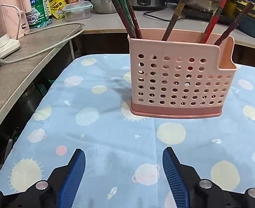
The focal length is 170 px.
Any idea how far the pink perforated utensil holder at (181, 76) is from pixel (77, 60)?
~361 mm
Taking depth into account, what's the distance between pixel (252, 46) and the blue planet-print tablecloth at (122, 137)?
~669 mm
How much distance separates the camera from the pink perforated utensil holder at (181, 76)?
~257 mm
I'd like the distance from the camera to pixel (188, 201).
~65 mm
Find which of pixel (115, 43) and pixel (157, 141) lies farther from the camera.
pixel (115, 43)
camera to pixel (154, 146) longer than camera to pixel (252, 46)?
no
